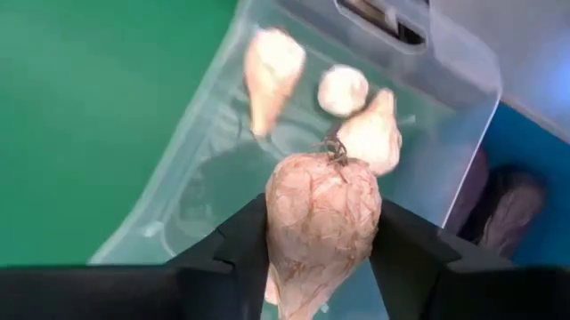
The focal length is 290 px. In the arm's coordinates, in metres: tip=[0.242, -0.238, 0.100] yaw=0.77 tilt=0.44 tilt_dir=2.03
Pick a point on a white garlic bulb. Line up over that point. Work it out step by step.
White garlic bulb: at (321, 221)
Where the gripper would land: (311, 207)
Offset right in the picture ≈ -0.003 m
Offset up in the picture ≈ 0.000 m
Picture right, in the arm's axes = (cos(yaw), sin(yaw)) = (cos(0.77), sin(0.77)) = (0.718, 0.696)
Picture up, in the arm's axes = (-sin(yaw), cos(yaw)) = (-0.696, 0.718)
Move = offset right × picture right + offset up × picture up = -0.003 × (0.718, 0.696) + 0.000 × (-0.696, 0.718) = (-0.002, -0.002) m
Goal = tip + move = (0.242, -0.238) + (-0.002, -0.002) = (0.240, -0.240) m
Distance to move = √((-0.002)² + (-0.002)²) = 0.003 m
Lined up to begin with (within 0.02 m)? 0.003 < 0.02, so yes
